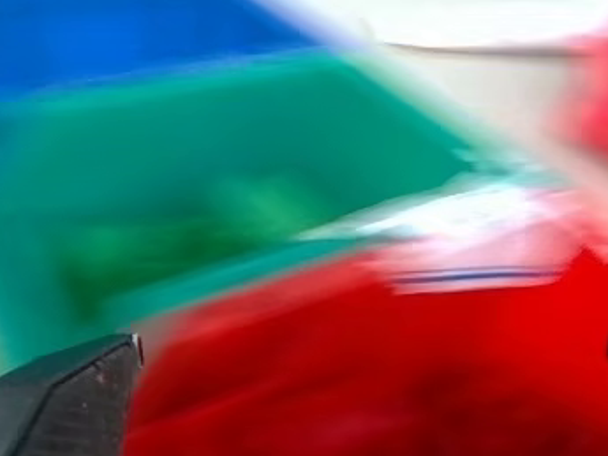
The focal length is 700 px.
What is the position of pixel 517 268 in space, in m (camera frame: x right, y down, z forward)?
(0.066, 0.012, 0.211)

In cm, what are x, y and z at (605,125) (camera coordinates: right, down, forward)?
(17.4, -5.9, 39.9)

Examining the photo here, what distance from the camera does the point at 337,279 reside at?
0.594 feet

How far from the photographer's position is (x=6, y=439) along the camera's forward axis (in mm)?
65

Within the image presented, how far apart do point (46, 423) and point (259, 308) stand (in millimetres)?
101

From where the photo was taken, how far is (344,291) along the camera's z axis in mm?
180

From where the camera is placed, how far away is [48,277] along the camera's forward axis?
0.781ft

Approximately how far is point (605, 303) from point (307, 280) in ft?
0.317

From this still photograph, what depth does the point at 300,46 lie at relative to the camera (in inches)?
12.96

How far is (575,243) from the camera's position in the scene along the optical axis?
0.214 meters

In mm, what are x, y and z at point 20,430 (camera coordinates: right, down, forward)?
(-27, 19, 66)

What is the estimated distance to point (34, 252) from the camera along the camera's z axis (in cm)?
24.8

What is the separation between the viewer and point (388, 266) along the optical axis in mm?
189

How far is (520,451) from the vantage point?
0.673 feet
